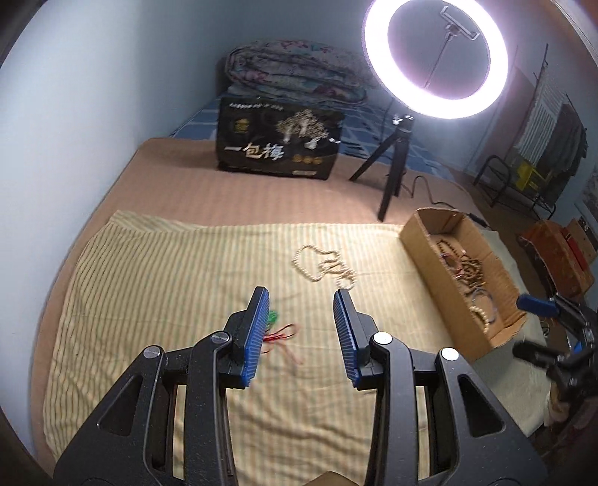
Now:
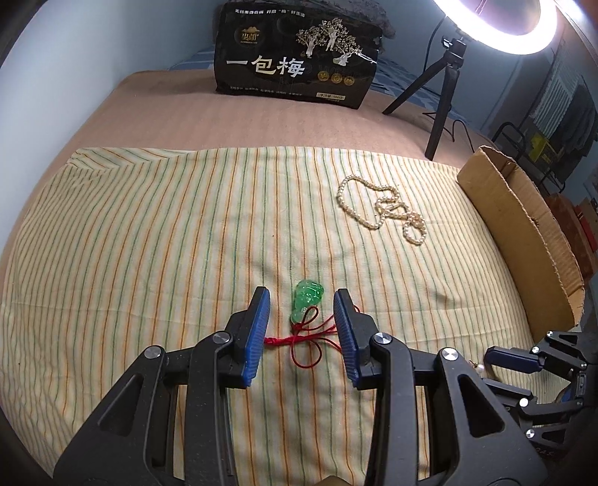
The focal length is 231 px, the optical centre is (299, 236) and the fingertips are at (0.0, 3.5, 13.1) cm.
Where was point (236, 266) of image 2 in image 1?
[231, 301]
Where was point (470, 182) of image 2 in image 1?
[407, 239]
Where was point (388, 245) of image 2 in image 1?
[323, 291]
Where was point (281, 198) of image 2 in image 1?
[258, 262]
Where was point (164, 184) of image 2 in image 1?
[188, 249]
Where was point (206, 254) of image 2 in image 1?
[215, 294]
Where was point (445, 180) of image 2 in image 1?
[387, 238]
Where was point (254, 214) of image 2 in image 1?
[242, 271]
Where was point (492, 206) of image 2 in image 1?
[421, 258]
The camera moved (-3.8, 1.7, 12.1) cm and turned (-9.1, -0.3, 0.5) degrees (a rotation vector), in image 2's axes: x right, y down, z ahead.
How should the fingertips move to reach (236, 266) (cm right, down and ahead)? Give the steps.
In image 1: (231, 301)
Lens distortion: small
Without the rotation = (231, 301) rotated by (9.1, 0.3, -0.5) degrees = (235, 263)
Disparity in y = 263 − 266 = -3 px, too small to triangulate
Estimated depth ≈ 13.8 cm
Right of the camera ≈ -3.9 cm
Down from the camera ≈ 1.9 cm
From the fingertips = (right, down, depth) − fingertips = (-3.9, 1.9, 13.8) − (0.0, 3.5, 13.1) = (-3.9, -1.6, 0.7) cm
Between the fingers? maybe
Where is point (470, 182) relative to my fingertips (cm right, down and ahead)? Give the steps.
In image 1: (407, 239)
Lens distortion: too large to triangulate
Estimated depth ≈ 23.1 cm
Right of the camera ≈ 22.0 cm
Down from the camera ≈ -6.9 cm
From the fingertips = (right, down, depth) − fingertips = (22.0, -6.9, 23.1) − (0.0, 3.5, 13.1) = (22.0, -10.4, 10.0) cm
Between the fingers? no
